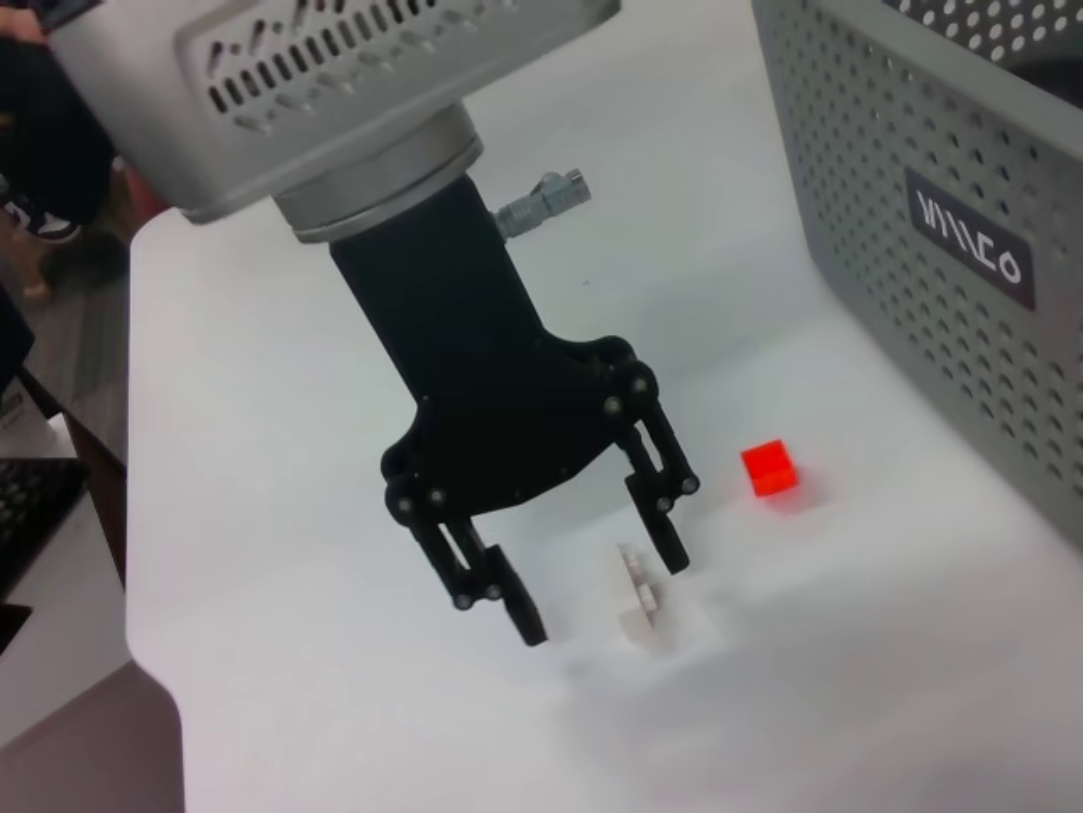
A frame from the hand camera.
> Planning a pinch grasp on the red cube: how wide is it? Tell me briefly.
Best guess: 1.5 centimetres.
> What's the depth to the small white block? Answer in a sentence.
The depth is 35.3 centimetres.
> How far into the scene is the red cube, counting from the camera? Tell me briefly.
36.8 centimetres, roughly.
